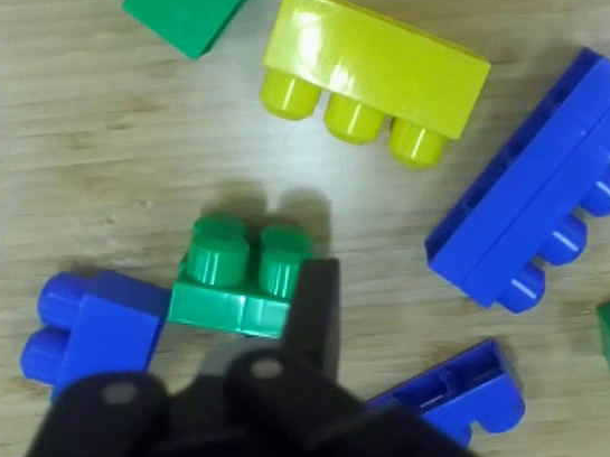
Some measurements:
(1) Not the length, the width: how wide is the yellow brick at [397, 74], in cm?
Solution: 5.9 centimeters.
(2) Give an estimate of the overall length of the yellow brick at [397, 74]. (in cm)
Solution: 9.4 centimeters.
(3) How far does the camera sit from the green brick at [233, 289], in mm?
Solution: 356 millimeters.
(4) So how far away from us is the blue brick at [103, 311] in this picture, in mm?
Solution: 385 millimeters.
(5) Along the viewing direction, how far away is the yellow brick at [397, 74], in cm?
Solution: 36.4 centimeters.
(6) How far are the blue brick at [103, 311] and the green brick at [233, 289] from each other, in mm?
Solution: 75 millimeters.
